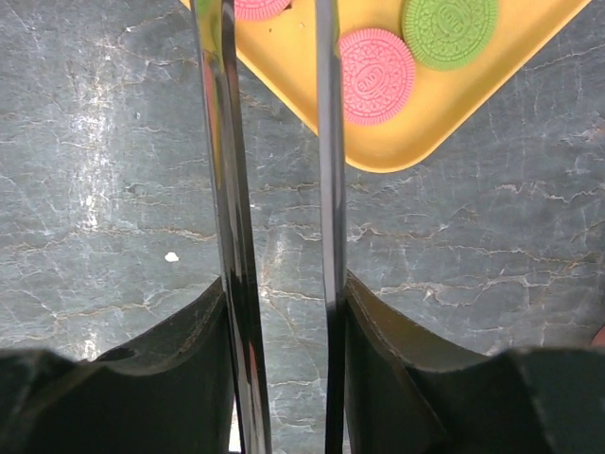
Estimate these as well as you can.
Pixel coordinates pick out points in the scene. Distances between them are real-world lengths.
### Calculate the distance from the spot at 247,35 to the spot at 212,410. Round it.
16 cm

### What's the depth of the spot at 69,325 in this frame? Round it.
24 cm

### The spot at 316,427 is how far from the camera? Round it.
29 cm

